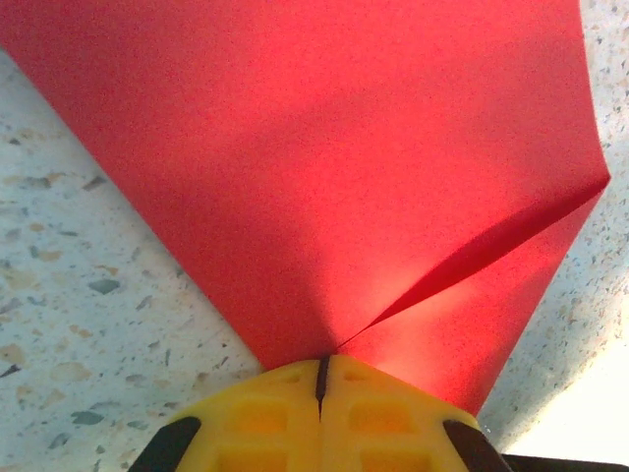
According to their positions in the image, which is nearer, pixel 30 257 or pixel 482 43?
pixel 30 257

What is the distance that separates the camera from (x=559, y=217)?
0.372ft

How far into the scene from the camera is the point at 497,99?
0.088 meters

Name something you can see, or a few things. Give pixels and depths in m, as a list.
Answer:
- paper [324, 167]: 0.075 m

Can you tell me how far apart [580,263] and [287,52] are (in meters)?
0.121

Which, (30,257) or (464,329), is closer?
(30,257)

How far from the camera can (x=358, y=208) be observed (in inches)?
3.18

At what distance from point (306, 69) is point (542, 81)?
0.063 meters

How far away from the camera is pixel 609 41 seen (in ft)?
0.330

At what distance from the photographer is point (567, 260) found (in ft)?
0.409

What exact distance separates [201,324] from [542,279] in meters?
0.104

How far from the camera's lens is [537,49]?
8.8cm

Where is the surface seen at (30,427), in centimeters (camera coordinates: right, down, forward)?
(-5.0, 3.4, 6.6)

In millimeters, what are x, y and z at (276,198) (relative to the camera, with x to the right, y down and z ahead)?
(-7, -7, 72)

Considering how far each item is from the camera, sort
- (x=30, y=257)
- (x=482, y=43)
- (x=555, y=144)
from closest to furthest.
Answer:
(x=30, y=257) < (x=482, y=43) < (x=555, y=144)

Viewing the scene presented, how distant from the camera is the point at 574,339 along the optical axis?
144 mm

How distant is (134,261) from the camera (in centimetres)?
6.5
